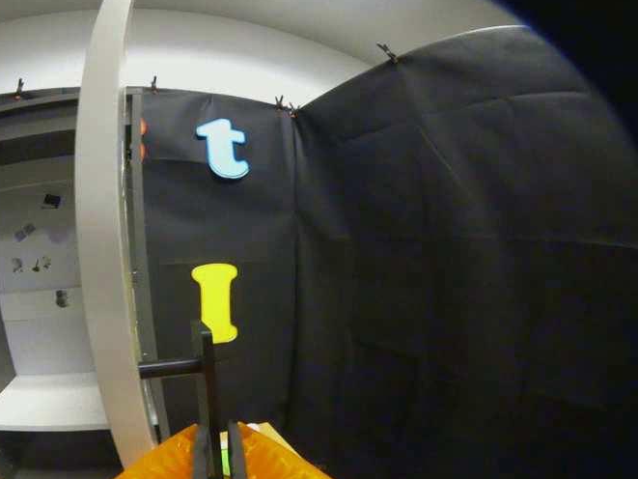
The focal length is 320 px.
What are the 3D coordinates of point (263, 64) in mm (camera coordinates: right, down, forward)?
(-171, -977, 1301)

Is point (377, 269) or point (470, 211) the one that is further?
point (377, 269)

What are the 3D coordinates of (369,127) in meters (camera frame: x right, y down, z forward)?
(0.180, -0.397, 0.936)

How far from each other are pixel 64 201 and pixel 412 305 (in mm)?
919

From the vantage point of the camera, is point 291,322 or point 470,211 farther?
point 291,322

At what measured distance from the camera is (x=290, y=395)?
112.5cm

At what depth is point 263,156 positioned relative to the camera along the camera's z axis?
3.812 ft

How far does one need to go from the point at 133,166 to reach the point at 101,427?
0.49m

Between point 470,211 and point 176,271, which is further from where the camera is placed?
point 176,271

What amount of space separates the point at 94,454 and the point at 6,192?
0.75m

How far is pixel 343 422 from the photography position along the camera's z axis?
37.78 inches

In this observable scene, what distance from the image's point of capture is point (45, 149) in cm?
44.1

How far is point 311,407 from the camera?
3.527 ft

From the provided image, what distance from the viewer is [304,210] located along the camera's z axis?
3.948ft

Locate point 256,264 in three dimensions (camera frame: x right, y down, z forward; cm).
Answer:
(-21.8, 9.8, 108.9)

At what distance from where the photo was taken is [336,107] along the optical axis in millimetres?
1045

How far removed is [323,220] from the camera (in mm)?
1130

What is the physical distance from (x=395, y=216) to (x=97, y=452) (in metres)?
1.02

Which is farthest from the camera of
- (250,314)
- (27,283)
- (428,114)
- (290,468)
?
(250,314)

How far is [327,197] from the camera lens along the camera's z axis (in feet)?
3.66

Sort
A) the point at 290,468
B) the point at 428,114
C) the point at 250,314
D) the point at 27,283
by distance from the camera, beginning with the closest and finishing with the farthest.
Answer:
the point at 290,468 < the point at 27,283 < the point at 428,114 < the point at 250,314

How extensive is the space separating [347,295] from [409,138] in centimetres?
58.9

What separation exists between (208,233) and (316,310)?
0.49 m
